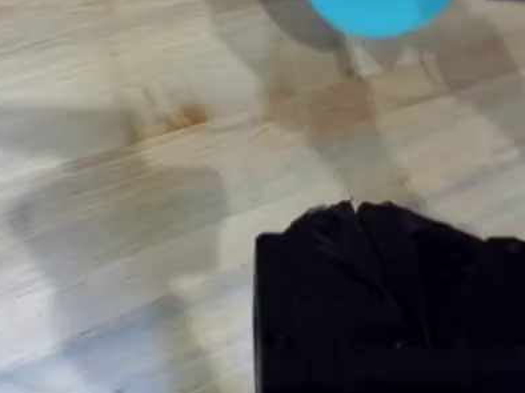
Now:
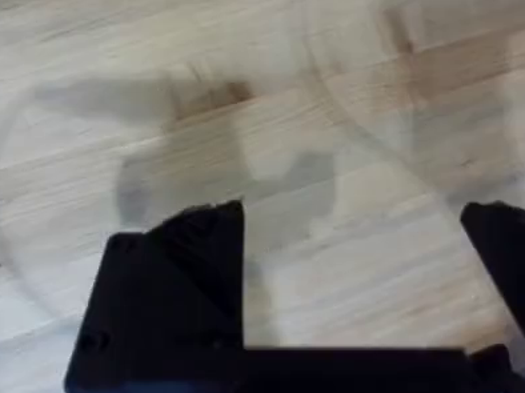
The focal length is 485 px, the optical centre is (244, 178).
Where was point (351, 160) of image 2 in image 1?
[301, 180]
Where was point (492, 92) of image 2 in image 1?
[424, 114]
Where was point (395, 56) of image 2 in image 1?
[338, 81]
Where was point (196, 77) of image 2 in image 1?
[149, 101]
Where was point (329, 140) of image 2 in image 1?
[281, 161]
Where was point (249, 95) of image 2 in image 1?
[204, 117]
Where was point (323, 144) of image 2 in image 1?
[275, 165]
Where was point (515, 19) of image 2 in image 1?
[438, 48]
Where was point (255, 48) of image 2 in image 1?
[208, 72]
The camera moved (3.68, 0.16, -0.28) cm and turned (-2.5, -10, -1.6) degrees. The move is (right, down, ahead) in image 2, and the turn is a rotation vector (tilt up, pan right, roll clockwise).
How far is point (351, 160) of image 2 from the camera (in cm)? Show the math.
Same point in image 1: (301, 180)
Lens distortion: small
Corrected for the turn = (301, 180) rotated by (2.5, 10, 1.6) degrees = (390, 161)
Parallax in x = 390 - 351 = 39 px
Pixels from centre = 390 - 244 = 146 px
Depth = (focal length * move right - pixels from centre * move ahead) / parallax = (485 * 3.68 - 146 * (-0.28)) / 39 = (1784.8 - (-40.88)) / 39 = 1825.68 / 39 = 46.8 cm
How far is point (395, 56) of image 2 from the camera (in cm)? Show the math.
Same point in image 1: (338, 81)
Lens distortion: small
Corrected for the turn = (338, 81) rotated by (2.5, 10, 1.6) degrees = (435, 57)
Parallax in x = 435 - 395 = 40 px
Pixels from centre = 435 - 244 = 191 px
Depth = (focal length * move right - pixels from centre * move ahead) / parallax = (485 * 3.68 - 191 * (-0.28)) / 40 = (1784.8 - (-53.48)) / 40 = 1838.28 / 40 = 46.0 cm
